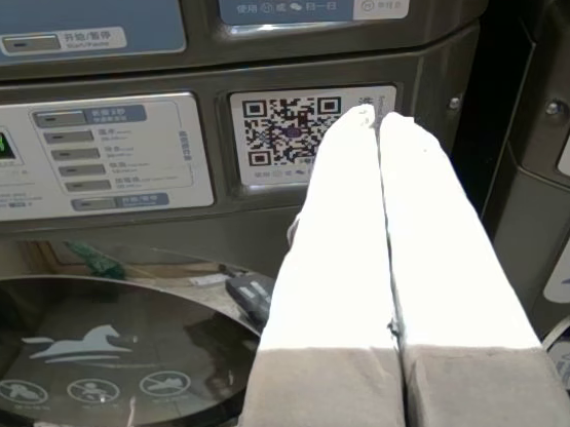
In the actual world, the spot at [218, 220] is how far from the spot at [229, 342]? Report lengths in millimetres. 214 millimetres
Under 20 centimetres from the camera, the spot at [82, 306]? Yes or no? no
